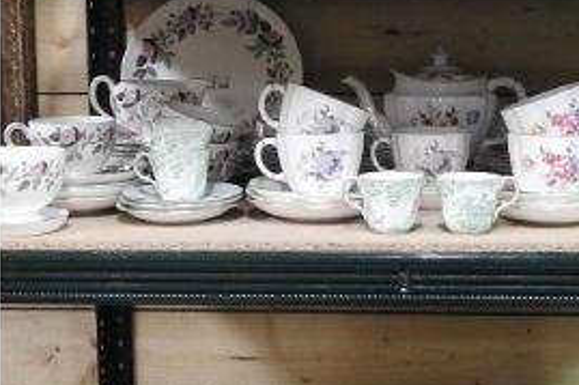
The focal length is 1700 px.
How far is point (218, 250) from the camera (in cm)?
168.4
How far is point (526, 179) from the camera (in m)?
1.756
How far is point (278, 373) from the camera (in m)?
2.230
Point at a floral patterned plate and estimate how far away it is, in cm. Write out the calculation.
Position in the image: (216, 50)
Edge pixels: (132, 35), (302, 63)
Size in the image = sqrt((302 - 132)^2 + (63 - 35)^2) = 172 px
Actual size: about 21.4 cm
Distance = focal length * actual size / size in the image = 1700 * 21.4 / 172 = 211.5 cm
